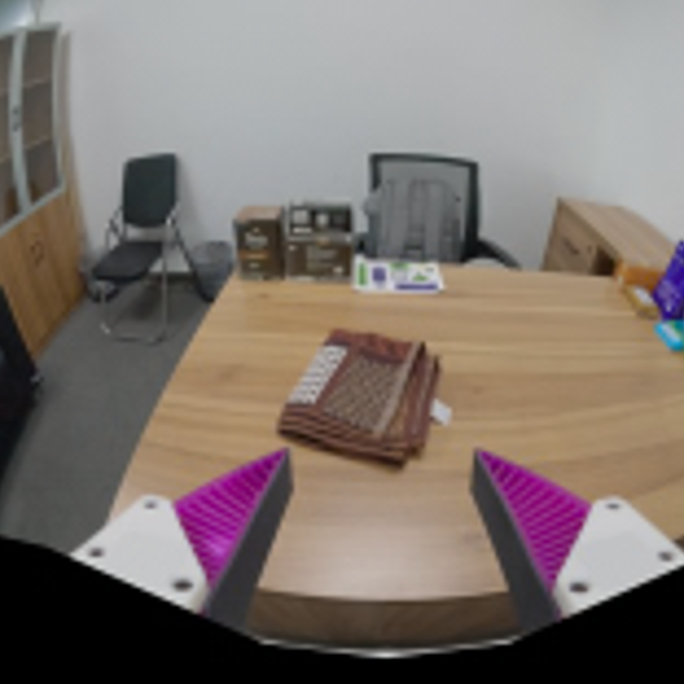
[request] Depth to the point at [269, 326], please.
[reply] About 0.70 m.
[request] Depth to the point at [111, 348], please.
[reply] About 1.78 m.
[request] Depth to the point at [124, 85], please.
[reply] About 1.49 m.
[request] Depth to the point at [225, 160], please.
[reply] About 1.77 m.
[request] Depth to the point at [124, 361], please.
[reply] About 1.71 m.
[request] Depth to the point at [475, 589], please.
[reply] About 0.33 m.
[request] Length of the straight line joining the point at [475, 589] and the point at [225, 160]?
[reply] That's roughly 2.02 m.
